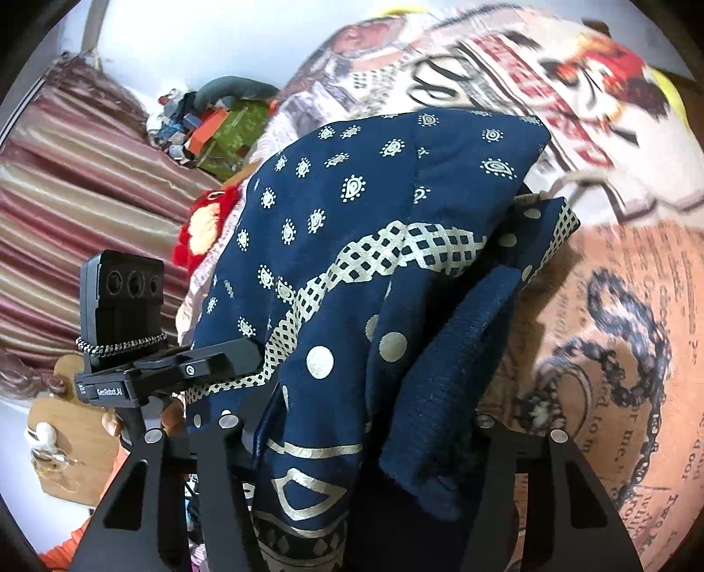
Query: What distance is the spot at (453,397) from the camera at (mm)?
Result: Estimated at 62 mm.
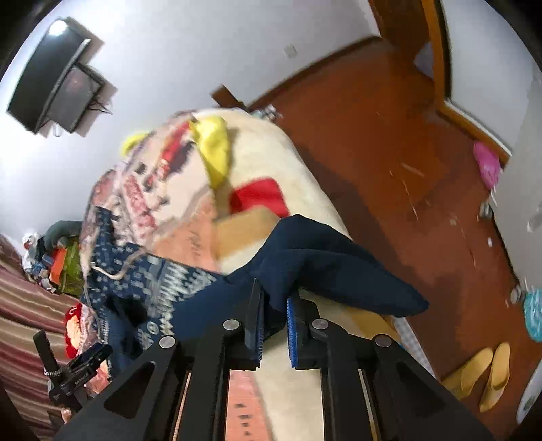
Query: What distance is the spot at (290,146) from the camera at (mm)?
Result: Estimated at 387 mm.
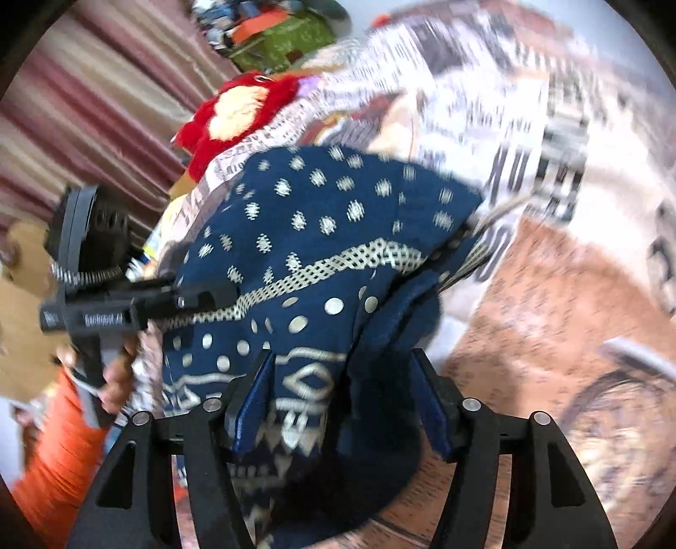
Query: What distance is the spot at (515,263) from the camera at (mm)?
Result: Estimated at 162 mm.
